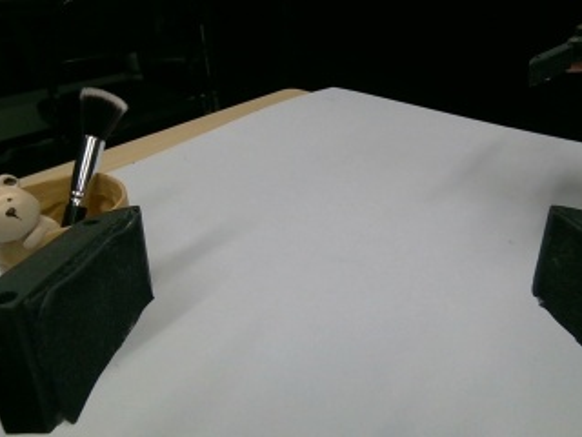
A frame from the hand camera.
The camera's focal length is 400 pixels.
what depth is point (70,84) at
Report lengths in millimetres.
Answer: 1490 mm
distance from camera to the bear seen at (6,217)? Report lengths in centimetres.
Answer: 19.4 cm
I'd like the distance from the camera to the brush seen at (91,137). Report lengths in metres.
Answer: 0.258 m
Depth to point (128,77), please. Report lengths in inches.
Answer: 65.1 in
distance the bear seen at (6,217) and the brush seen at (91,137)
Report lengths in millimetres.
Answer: 83 mm
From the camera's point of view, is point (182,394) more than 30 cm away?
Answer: no
